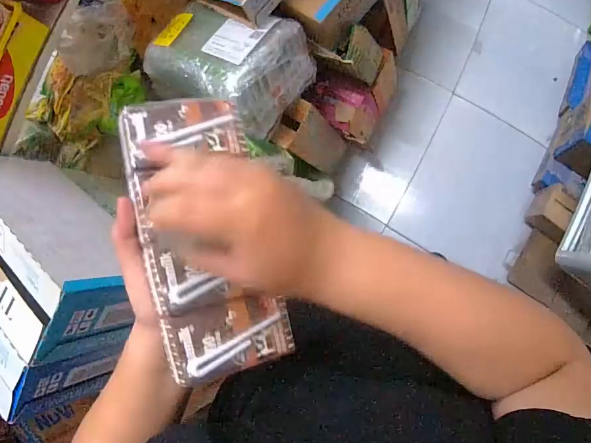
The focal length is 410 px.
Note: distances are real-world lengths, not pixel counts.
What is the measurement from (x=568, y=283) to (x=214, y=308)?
129.7 cm

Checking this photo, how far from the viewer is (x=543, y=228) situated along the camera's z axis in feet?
3.219

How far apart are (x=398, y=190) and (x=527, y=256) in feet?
1.693

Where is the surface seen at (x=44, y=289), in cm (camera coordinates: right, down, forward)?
(-29.6, 8.1, 41.0)

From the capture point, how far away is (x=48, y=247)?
0.427 metres

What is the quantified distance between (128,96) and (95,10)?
0.266 metres

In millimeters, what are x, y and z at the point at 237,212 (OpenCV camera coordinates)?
(-31, -5, 212)

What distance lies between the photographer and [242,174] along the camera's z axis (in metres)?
0.222

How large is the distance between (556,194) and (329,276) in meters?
0.976

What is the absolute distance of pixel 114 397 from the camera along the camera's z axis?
300mm

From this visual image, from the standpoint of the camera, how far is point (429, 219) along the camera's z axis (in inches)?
53.50

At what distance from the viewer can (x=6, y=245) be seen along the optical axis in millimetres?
430

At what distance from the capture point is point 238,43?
0.728 m

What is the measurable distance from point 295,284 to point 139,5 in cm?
92.4

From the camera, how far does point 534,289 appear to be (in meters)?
1.169

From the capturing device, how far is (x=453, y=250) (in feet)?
4.301

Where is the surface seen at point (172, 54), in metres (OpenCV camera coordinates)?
(-0.239, -0.343, 0.747)
